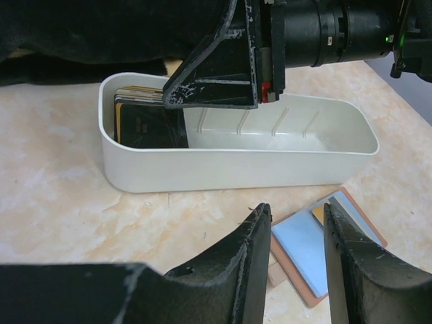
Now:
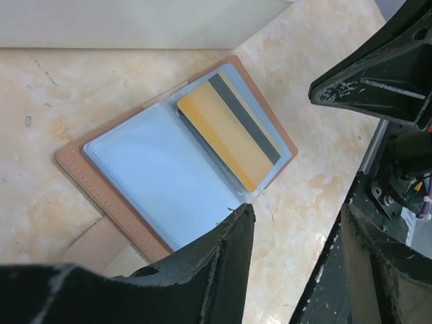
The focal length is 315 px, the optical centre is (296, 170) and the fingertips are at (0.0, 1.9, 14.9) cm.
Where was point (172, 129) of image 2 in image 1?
[309, 222]
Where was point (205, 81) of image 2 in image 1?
[326, 200]
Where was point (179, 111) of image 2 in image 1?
[312, 214]
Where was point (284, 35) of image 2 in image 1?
[375, 174]
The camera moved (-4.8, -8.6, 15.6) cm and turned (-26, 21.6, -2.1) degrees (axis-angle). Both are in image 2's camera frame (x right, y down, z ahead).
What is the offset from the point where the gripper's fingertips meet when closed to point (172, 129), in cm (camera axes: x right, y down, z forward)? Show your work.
Same point in image 1: (309, 222)
Lens distortion: small
Corrected for the turn = (309, 222) rotated by (26, -21.6, 2.1) degrees = (183, 71)
Shift in y = 71 - 129 = -58 px
Pixels from centre = 71 - 170 = -99 px
Depth = (focal length · move down - pixels from centre · move ahead) / shift = (315 · (-8.6) - (-99) · 15.6) / (-58) = (-2709 - (-1544.4)) / (-58) = -1164.6 / (-58) = 20.1 cm
Right of the camera = (x - centre x) · depth / focal length = (172 - 296) · 20.1 / 315 = -7.9 cm
Down from the camera = (y - centre y) · depth / focal length = (129 - 170) · 20.1 / 315 = -2.6 cm
From the fingertips = (right, down, depth) - fingertips = (-7.9, -2.6, 20.1) - (0.0, 1.9, 14.9) = (-7.9, -4.5, 5.2) cm
Between the fingers? no
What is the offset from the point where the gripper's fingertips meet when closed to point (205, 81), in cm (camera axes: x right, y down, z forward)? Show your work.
Same point in image 1: (326, 200)
Lens distortion: small
Corrected for the turn = (326, 200) rotated by (26, -21.6, 2.1) degrees = (202, 47)
Shift in y = 47 - 81 = -34 px
Pixels from centre = 47 - 170 = -123 px
Depth = (focal length · move down - pixels from centre · move ahead) / shift = (315 · (-8.6) - (-123) · 15.6) / (-34) = (-2709 - (-1918.8)) / (-34) = -790.2 / (-34) = 23.2 cm
Right of the camera = (x - centre x) · depth / focal length = (205 - 296) · 23.2 / 315 = -6.7 cm
Down from the camera = (y - centre y) · depth / focal length = (81 - 170) · 23.2 / 315 = -6.6 cm
From the fingertips = (right, down, depth) - fingertips = (-6.7, -6.6, 23.2) - (0.0, 1.9, 14.9) = (-6.7, -8.5, 8.3) cm
Between the fingers? no
